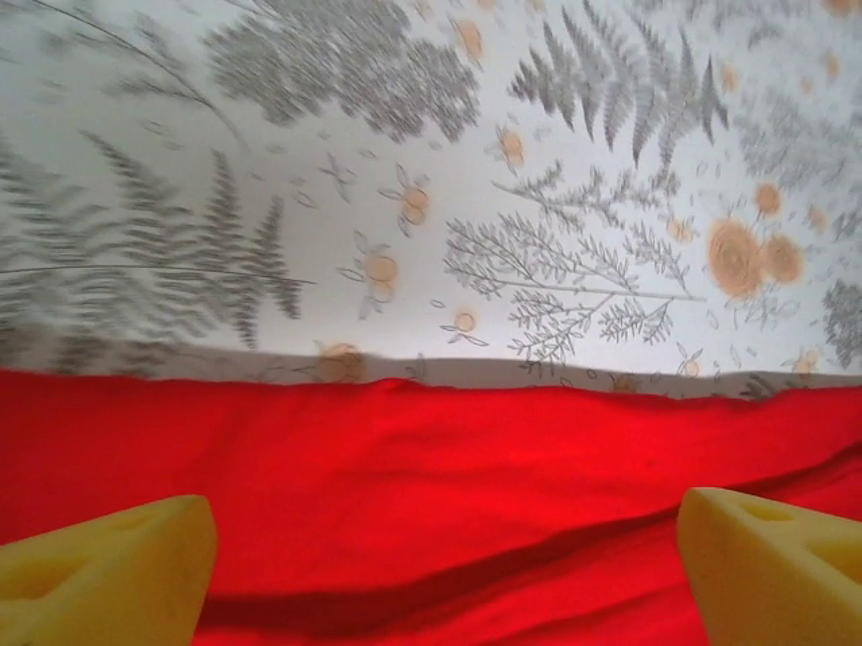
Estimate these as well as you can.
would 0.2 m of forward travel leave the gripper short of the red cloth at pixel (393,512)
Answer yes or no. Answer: no
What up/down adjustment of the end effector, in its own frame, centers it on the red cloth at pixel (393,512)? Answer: 0.077 m down
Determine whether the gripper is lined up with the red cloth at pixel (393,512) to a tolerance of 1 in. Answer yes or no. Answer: no
